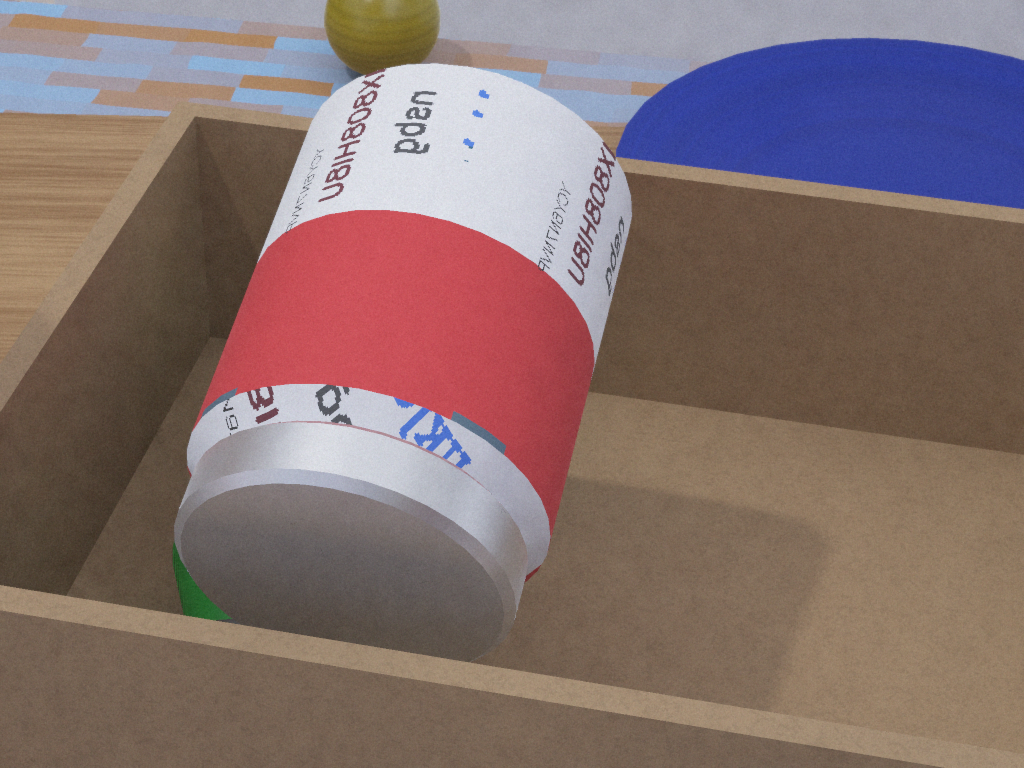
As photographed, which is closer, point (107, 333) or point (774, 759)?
point (774, 759)

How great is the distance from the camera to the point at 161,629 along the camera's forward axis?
0.428m

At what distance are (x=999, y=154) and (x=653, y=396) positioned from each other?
18.2cm

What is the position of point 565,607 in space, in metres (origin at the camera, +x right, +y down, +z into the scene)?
(0.013, 0.055, 0.542)

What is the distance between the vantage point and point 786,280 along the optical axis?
0.579m

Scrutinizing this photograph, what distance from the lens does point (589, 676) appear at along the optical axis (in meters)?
0.523

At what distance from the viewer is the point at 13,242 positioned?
0.672 m

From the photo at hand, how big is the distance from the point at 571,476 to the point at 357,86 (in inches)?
5.74

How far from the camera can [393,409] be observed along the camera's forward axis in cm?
41.8

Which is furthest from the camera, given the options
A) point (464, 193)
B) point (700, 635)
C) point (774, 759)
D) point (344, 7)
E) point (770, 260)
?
point (344, 7)

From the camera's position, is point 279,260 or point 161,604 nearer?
point 279,260

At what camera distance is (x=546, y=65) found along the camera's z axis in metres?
0.771

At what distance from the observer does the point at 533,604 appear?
543 millimetres

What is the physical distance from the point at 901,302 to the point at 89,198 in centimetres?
26.5

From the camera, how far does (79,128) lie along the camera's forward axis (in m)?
0.728

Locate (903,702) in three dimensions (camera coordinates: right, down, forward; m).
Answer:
(0.092, 0.075, 0.519)

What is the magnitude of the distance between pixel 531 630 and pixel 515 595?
107 mm
